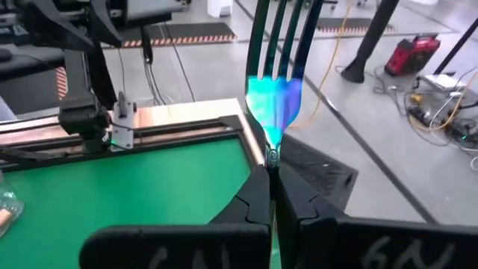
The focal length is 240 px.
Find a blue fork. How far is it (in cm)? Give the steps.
Position in the image: (272, 93)
Opposite edges: (246, 75), (302, 87)
Apparent size = √((302 − 246)² + (87 − 75)²) = 57 px
Physical size ≈ 2.6 cm
Distance from the camera = focal length × physical size ÷ apparent size = 240 × 2.6 ÷ 57 = 10.9 cm
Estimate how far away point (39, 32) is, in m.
0.296
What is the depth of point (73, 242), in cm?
45.6
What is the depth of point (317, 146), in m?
1.863
